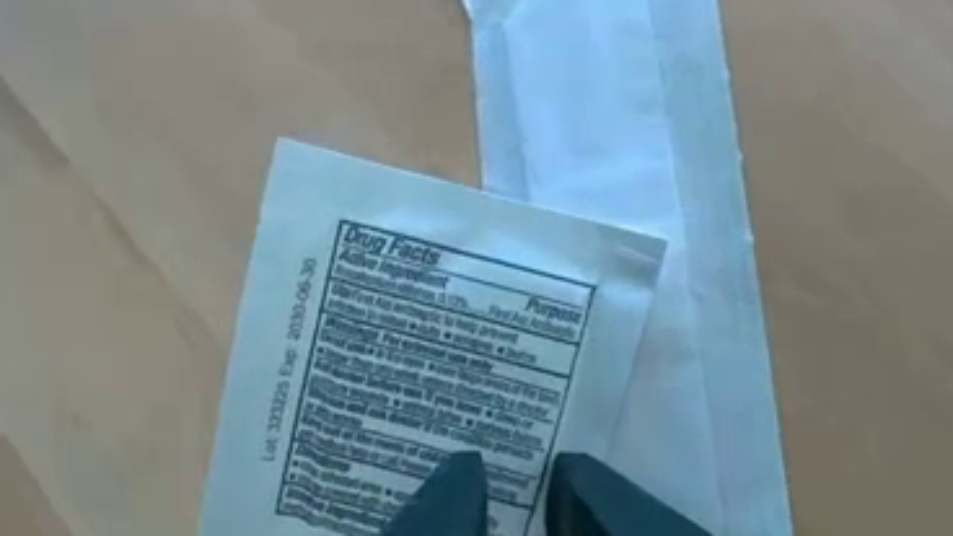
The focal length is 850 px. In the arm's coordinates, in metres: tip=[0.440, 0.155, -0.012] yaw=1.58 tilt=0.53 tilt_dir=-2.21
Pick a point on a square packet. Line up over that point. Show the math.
Square packet: pixel (423, 394)
Where the gripper would land: (540, 498)
Gap right in the image ≈ -0.015 m
Gap up in the image ≈ 0.013 m
Image right, in the arm's axes = (cos(yaw), sin(yaw)) = (cos(1.58), sin(1.58)) = (-0.009, 1.000)
Image up, in the arm's axes = (-sin(yaw), cos(yaw)) = (-1.000, -0.009)
Move = gap right * image right + gap up * image up = -0.015 * (-0.009, 1.000) + 0.013 * (-1.000, -0.009) = (-0.013, -0.015) m
Goal = tip + move = (0.440, 0.155) + (-0.013, -0.015) = (0.427, 0.140) m
Distance to move = sqrt((-0.013)^2 + (-0.015)^2) = 0.01985 m
Lined up before the move (within 0.02 m)? 0.01985 < 0.02, so yes
